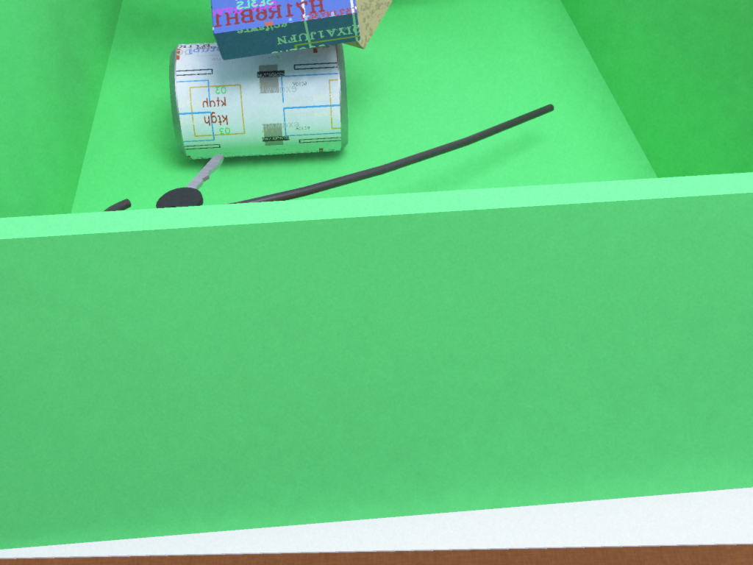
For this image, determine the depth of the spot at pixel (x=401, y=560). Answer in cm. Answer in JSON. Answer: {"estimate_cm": 117}
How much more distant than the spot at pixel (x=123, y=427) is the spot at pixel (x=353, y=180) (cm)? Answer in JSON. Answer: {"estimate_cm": 16}
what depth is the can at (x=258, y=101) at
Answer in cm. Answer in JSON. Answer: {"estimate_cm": 60}
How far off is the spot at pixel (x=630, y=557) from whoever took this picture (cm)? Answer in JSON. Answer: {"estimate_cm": 117}
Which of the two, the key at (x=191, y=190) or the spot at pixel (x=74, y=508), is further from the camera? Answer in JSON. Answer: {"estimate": "key at (x=191, y=190)"}
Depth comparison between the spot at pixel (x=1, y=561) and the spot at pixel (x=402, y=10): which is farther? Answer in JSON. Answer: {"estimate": "spot at pixel (x=1, y=561)"}
